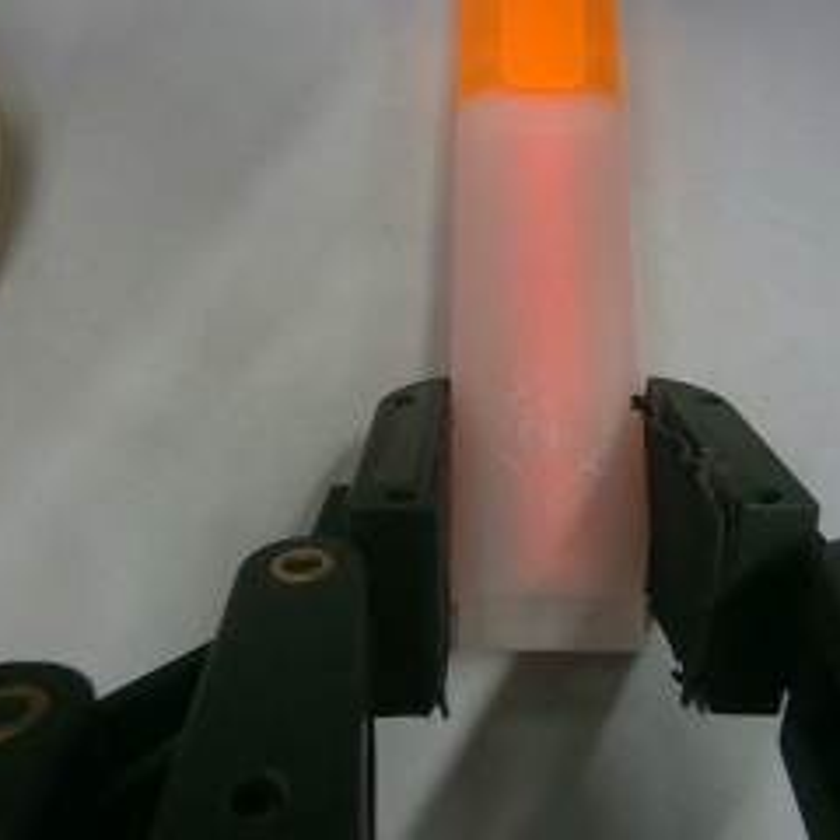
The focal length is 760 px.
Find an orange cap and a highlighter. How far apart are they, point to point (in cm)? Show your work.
Orange cap: at (540, 43), depth ≈ 10.1 cm
Highlighter: at (544, 369), depth ≈ 8.6 cm
Gap in the image plane ≈ 4.4 cm
Depth gap = 10.1 − 8.6 = 1.5 cm
Total distance = √(gap in the image plane² + depth gap²) = √(4.4² + 1.5²) = 4.6 cm
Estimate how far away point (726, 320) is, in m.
0.119
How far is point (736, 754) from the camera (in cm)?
9.9
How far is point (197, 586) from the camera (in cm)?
10.6
